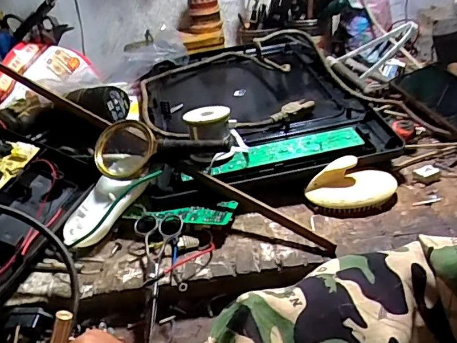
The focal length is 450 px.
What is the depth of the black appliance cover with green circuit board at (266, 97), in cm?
61.1
